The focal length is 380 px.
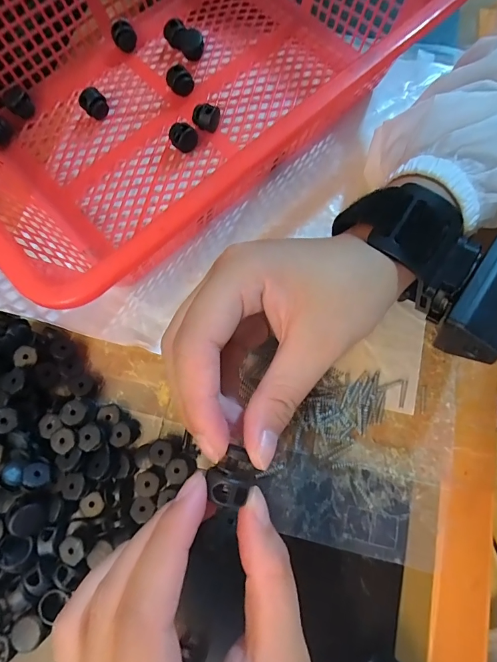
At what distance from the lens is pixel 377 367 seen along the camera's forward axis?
226 millimetres

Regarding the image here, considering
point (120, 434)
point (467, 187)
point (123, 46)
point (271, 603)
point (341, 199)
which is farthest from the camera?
point (123, 46)

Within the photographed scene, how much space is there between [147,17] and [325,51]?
0.140 metres

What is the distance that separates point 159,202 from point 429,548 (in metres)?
0.263

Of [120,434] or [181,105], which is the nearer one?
[120,434]

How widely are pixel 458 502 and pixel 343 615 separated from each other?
0.084 m

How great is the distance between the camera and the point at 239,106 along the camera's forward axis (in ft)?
0.889

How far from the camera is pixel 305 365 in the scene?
0.154 m

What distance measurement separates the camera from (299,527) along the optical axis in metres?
0.207

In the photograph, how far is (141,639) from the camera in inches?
4.30

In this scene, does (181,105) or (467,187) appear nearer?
(467,187)

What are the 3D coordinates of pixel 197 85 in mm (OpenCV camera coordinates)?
(-38, -180, 274)

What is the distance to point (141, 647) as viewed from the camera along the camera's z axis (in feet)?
0.358

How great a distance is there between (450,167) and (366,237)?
62 millimetres

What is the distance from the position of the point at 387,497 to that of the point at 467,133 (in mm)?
195

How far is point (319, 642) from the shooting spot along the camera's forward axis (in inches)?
7.17

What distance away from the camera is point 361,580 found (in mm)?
199

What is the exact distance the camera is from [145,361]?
9.13 inches

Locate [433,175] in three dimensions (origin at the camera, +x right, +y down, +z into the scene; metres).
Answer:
(0.093, -0.079, 0.189)

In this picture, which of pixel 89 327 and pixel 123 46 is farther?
pixel 123 46

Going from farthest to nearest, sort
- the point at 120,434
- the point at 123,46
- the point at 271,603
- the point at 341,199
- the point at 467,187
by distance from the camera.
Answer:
the point at 123,46 > the point at 341,199 > the point at 120,434 > the point at 467,187 > the point at 271,603

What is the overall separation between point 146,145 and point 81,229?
0.076 meters

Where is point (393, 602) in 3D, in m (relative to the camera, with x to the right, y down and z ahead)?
(0.074, 0.138, 0.194)
